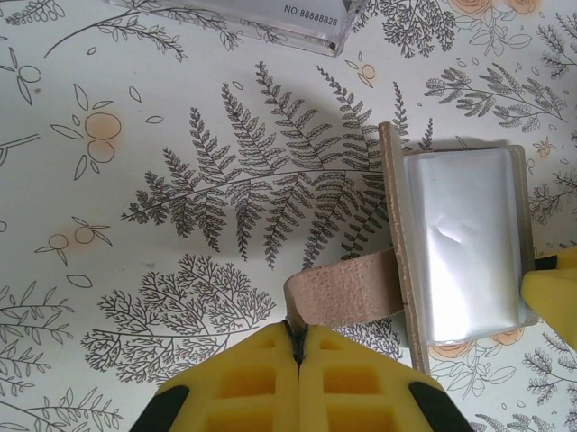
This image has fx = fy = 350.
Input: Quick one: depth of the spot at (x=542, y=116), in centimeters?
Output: That's 21.6cm.
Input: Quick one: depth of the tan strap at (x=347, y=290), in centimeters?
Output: That's 11.9cm.
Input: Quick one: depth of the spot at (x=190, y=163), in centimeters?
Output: That's 14.8cm.
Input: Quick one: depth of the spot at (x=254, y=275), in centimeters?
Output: That's 15.6cm.
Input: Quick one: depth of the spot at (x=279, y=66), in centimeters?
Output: That's 16.1cm.
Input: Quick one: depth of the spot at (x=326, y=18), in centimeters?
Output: That's 15.5cm.
